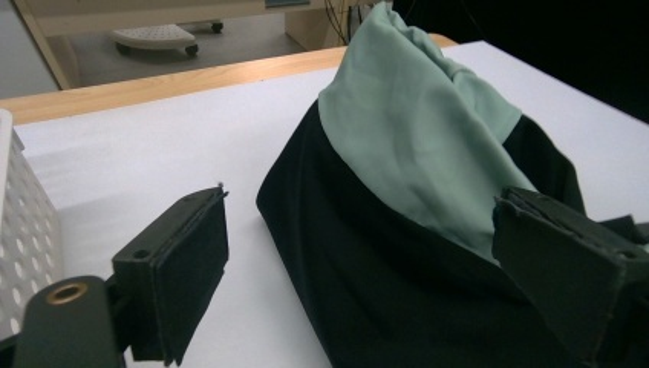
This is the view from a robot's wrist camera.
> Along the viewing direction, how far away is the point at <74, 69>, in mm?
about 1414 millimeters
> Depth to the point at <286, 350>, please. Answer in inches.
about 7.5 inches
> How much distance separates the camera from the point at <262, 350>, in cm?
about 18.8 centimeters
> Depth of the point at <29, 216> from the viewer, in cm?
about 18.2 centimeters
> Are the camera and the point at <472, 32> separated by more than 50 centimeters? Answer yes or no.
yes
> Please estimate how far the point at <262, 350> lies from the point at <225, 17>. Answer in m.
about 1.422 meters
